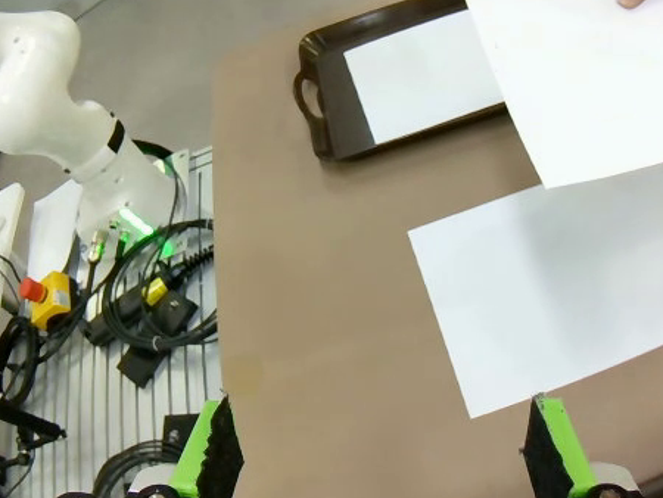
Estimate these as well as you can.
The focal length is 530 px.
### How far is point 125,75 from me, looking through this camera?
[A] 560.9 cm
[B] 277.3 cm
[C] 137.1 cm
B

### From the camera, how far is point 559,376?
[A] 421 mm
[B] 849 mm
A

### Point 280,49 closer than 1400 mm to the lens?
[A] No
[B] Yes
B

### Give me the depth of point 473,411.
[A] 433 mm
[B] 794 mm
A

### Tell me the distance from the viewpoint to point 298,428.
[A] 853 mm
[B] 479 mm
B

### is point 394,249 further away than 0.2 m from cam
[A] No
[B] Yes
B

